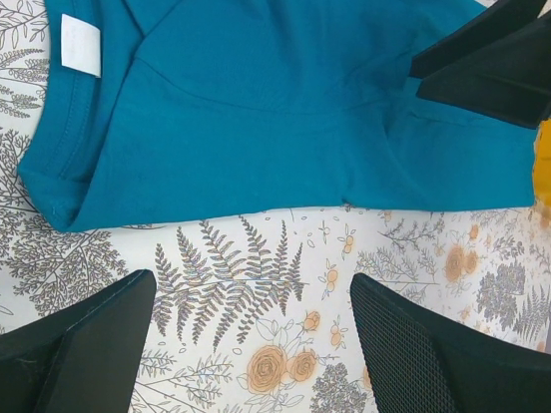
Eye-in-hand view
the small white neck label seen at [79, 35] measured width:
0.020 m
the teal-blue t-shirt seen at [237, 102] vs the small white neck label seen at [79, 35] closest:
the small white neck label
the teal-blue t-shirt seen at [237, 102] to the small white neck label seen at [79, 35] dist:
0.104 m
